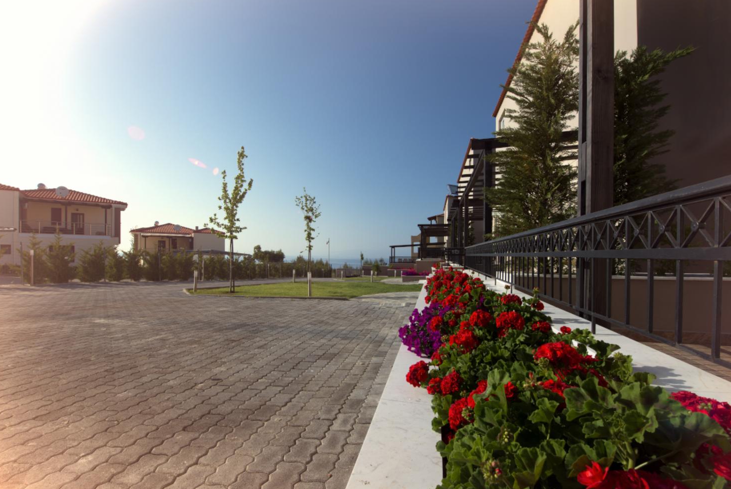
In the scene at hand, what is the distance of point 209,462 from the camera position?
9.47 feet

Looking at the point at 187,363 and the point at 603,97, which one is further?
the point at 187,363

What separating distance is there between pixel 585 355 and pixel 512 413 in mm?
807

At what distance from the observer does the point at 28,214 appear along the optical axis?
33.8 m

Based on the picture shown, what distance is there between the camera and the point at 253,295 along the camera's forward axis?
627 inches

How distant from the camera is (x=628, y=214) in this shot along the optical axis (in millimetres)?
2415

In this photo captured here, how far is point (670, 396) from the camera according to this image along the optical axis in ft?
3.37

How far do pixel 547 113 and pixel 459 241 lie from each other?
781cm

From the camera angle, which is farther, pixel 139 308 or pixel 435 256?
pixel 435 256

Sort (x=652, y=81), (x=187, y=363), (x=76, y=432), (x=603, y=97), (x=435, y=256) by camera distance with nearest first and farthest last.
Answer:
(x=76, y=432)
(x=603, y=97)
(x=187, y=363)
(x=652, y=81)
(x=435, y=256)

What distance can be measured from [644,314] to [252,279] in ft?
93.6

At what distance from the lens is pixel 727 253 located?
1.58 metres

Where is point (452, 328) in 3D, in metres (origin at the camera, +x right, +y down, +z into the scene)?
(0.72, 0.70, 3.22)

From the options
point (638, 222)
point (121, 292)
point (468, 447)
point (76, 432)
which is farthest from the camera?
point (121, 292)

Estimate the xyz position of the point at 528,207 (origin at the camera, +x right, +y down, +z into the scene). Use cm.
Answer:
(372, -84, 883)

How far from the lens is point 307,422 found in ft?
12.0

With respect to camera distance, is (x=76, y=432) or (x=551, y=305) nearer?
(x=76, y=432)

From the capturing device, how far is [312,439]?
10.8ft

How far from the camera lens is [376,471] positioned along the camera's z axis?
61.6 inches

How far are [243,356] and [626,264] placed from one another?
5.34 m

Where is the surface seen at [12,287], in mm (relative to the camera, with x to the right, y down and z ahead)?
(-17812, 2202, 19398)

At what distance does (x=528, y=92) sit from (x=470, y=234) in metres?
10.8

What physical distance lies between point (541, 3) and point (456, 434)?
16610 mm
